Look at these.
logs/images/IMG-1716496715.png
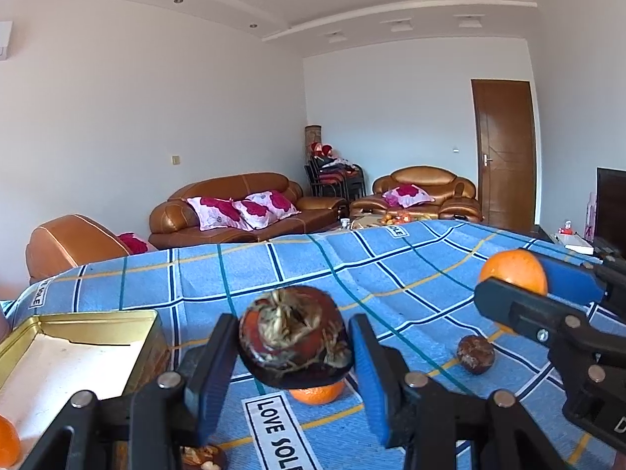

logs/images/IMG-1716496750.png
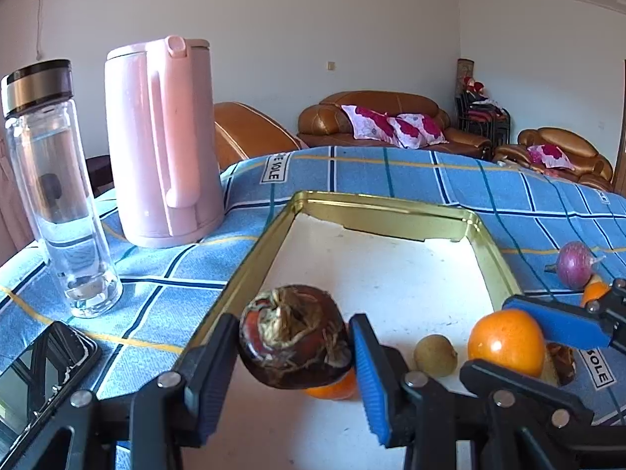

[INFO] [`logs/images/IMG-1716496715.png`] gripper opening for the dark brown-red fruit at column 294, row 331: 0.04 meters
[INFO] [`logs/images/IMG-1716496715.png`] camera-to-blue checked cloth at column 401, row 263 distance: 0.45 meters
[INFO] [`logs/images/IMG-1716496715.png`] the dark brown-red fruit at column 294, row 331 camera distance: 0.10 meters
